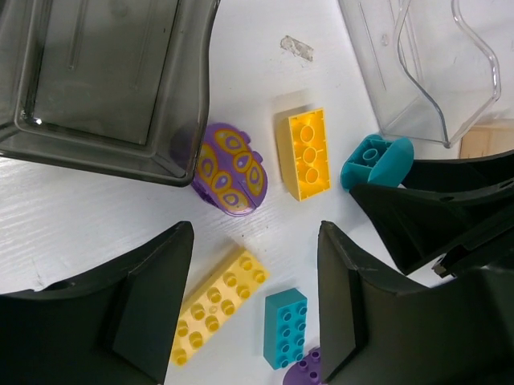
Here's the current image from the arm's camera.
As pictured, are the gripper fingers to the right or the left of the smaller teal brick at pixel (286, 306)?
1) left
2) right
1) left
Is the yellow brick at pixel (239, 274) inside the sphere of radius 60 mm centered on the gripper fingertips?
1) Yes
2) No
2) No
